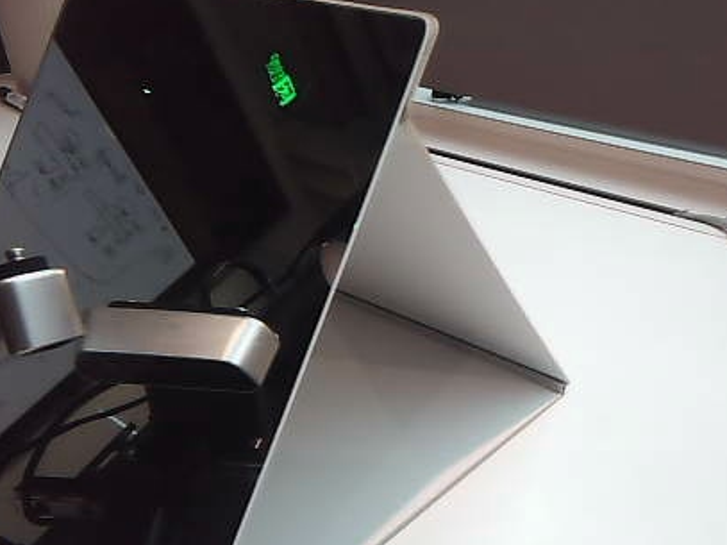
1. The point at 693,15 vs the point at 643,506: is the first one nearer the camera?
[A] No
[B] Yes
A
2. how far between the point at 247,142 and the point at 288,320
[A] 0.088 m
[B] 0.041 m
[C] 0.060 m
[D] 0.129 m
C
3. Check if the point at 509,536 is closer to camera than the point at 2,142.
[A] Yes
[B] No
A
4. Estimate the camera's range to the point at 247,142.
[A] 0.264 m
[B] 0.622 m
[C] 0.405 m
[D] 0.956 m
A
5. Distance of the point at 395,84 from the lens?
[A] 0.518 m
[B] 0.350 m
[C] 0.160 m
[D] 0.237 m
D
